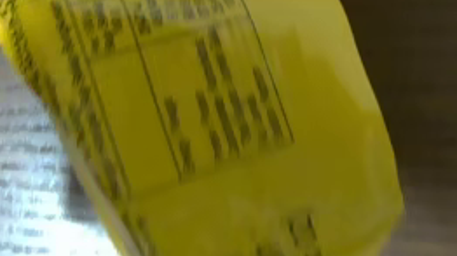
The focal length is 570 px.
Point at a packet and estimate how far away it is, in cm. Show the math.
Location: (166, 21)
Opposite edges: (77, 175), (352, 46)
Apparent span = √((352 - 77)² + (175 - 46)²) = 304 px
True span ≈ 4.2 cm
Distance = focal length · true span / apparent span = 570 · 4.2 / 304 = 7.9 cm
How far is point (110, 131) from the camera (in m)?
0.07
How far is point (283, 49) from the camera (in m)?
0.08
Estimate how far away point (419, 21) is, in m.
0.10
